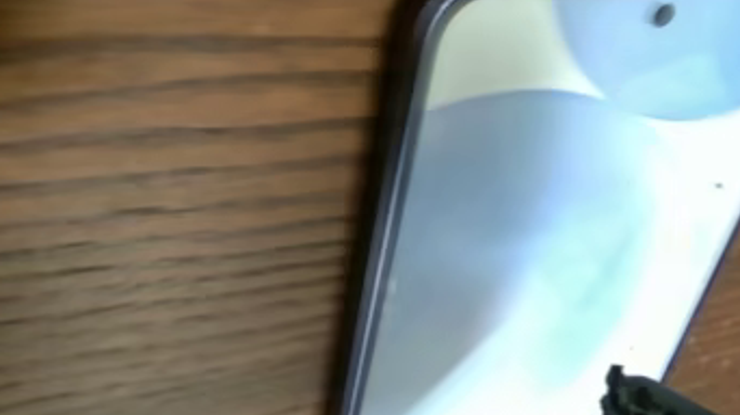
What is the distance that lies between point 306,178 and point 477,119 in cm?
2.5

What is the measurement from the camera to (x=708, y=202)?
133mm

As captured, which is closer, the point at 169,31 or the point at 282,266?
the point at 169,31

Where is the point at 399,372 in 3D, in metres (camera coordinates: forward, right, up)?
(0.123, 0.004, -0.028)

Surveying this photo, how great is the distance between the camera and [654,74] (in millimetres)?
109

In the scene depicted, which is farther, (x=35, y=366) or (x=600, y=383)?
(x=600, y=383)

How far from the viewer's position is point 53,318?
95 mm

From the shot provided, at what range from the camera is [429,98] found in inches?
3.73

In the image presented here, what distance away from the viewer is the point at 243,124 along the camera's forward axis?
0.301 feet

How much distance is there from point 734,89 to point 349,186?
0.212 feet

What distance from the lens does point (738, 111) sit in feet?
0.40

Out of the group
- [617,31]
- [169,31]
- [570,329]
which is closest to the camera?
[169,31]

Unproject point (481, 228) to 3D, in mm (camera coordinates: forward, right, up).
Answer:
(112, 17, -3)

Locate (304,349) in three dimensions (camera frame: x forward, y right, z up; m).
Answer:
(0.120, -0.011, -0.024)

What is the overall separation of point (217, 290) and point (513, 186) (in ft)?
0.15

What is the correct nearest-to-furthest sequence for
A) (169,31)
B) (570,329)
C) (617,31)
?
(169,31) < (617,31) < (570,329)

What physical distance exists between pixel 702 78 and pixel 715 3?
0.041 feet

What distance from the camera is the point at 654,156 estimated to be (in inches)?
4.70

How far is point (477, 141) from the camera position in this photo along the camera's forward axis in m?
0.10

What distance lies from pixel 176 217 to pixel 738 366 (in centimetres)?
15.9

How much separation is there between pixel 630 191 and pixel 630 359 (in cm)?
4.5

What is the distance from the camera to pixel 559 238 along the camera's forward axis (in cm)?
12.1
